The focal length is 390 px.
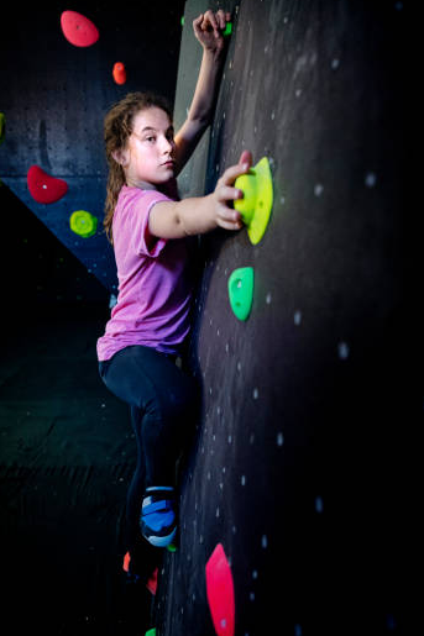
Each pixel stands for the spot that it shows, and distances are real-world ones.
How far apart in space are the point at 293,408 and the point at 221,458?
0.29 meters

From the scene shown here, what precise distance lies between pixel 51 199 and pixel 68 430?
2697 mm

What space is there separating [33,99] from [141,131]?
3474 mm

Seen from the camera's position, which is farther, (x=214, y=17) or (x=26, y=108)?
(x=26, y=108)

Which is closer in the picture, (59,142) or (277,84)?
(277,84)

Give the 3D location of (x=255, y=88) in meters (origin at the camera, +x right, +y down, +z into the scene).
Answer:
(0.07, -0.36, 0.61)

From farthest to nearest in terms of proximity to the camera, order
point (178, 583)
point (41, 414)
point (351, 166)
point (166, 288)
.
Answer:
point (41, 414), point (166, 288), point (178, 583), point (351, 166)

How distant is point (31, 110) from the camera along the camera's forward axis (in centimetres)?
384

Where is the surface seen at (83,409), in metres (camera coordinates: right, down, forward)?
(-0.79, 0.57, 2.41)

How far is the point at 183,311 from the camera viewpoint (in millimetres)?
1121

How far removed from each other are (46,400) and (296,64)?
2.52 m

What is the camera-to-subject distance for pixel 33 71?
12.1ft

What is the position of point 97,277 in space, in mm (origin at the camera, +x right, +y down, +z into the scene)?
(-1346, -477, 4571)

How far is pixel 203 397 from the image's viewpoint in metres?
0.87

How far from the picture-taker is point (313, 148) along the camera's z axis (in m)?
0.38

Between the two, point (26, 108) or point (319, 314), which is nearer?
point (319, 314)

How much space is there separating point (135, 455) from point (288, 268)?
1746 mm

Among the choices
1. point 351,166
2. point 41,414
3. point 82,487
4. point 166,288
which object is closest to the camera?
point 351,166

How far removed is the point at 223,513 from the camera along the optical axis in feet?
2.00

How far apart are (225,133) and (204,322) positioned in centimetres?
42

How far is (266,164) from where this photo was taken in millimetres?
505

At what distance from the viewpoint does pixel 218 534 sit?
24.6 inches

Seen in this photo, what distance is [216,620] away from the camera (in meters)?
0.56
